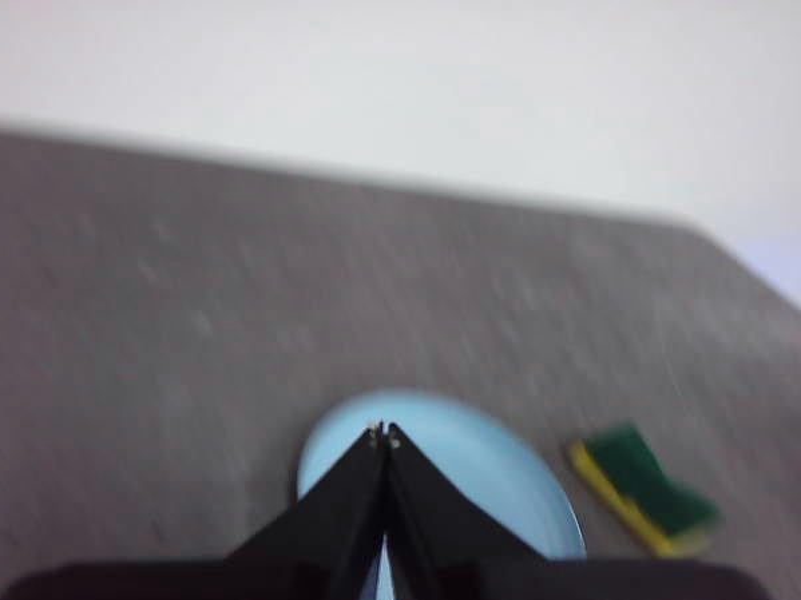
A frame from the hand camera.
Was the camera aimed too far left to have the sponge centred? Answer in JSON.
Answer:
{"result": "yes"}
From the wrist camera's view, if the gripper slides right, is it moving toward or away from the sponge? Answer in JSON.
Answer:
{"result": "toward"}
